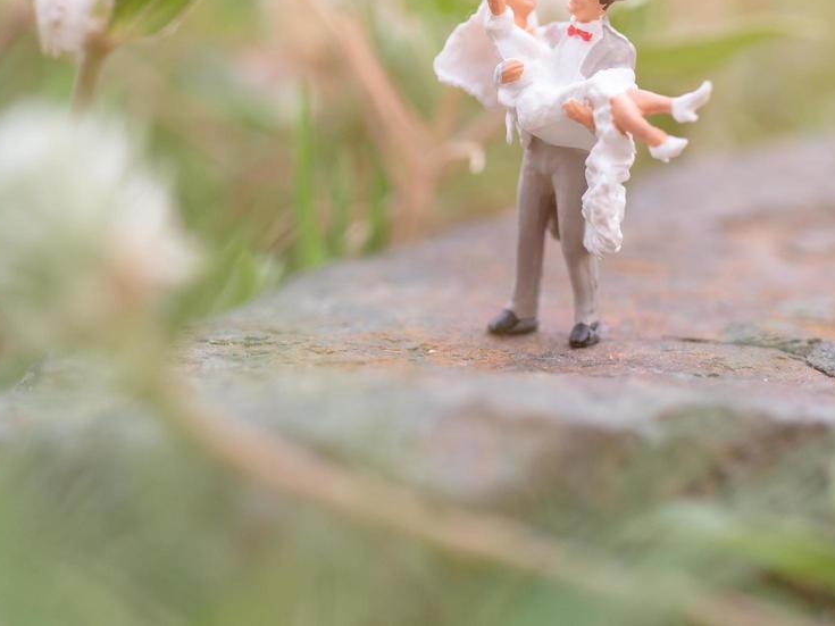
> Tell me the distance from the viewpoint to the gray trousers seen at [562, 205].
About 0.116 meters
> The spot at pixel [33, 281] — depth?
About 0.089 meters
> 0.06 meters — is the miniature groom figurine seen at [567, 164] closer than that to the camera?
No
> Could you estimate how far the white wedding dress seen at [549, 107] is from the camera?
About 0.112 meters
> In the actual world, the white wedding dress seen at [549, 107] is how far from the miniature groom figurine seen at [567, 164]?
About 0.004 meters
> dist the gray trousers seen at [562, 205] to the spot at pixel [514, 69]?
About 0.008 meters
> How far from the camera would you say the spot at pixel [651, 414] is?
About 0.099 meters
